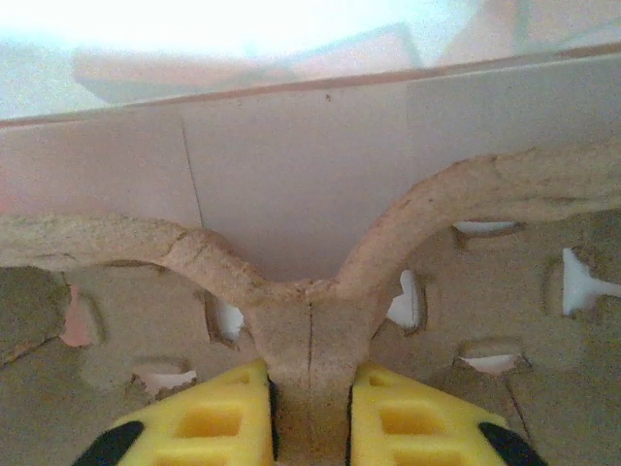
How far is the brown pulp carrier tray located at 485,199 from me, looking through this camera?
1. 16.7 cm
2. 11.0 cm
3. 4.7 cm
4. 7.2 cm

4. 7.2 cm

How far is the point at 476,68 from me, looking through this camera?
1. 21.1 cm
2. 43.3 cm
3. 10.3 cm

3. 10.3 cm

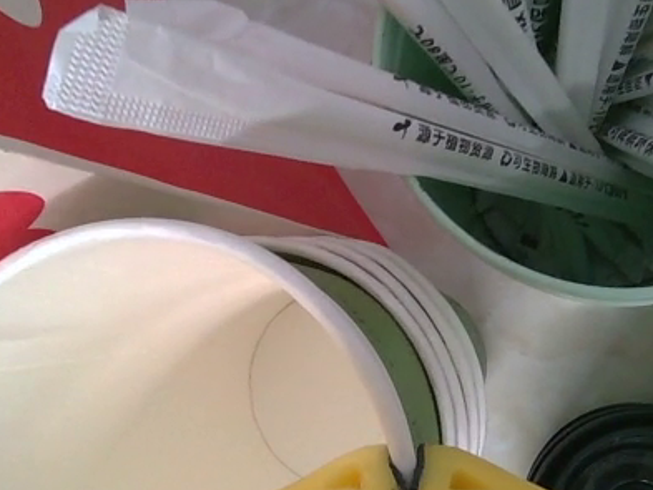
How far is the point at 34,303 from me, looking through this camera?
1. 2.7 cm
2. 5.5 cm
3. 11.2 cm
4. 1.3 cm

3. 11.2 cm

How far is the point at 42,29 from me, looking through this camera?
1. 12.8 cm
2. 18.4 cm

1. 12.8 cm

